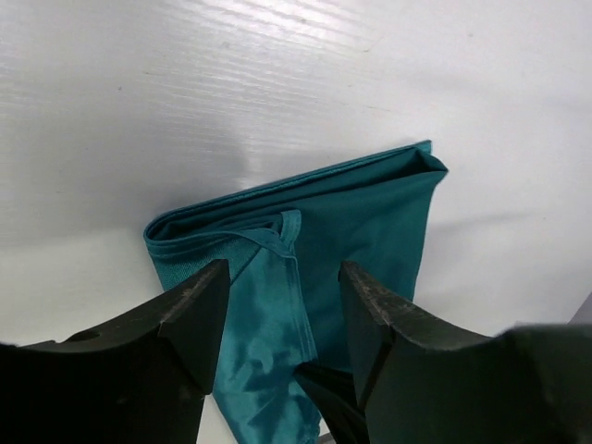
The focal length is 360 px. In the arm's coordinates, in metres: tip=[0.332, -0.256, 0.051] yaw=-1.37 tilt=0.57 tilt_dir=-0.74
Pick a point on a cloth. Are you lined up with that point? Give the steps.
Cloth: pixel (284, 233)
Where the gripper would land: (259, 235)
Error right in the image ≈ 0.014 m
Error up in the image ≈ -0.005 m
Image right, in the arm's axes = (cos(yaw), sin(yaw)) = (cos(-1.37), sin(-1.37)) = (0.199, -0.980)
Image up, in the arm's axes = (-sin(yaw), cos(yaw)) = (0.980, 0.199)
Move = error right × image right + error up × image up = 0.014 × (0.199, -0.980) + (-0.005) × (0.980, 0.199) = (-0.002, -0.015) m
Goal = tip + move = (0.332, -0.256) + (-0.002, -0.015) = (0.330, -0.271) m
Length of the move = √((-0.002)² + (-0.015)²) = 0.015 m
Lined up (within 0.02 m)? 0.015 < 0.02, so yes
